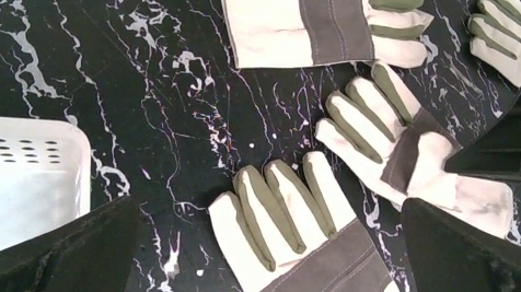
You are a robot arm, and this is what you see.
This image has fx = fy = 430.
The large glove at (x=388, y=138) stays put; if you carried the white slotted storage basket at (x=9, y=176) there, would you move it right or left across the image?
right
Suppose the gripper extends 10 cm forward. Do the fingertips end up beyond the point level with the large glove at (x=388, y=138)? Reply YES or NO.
NO
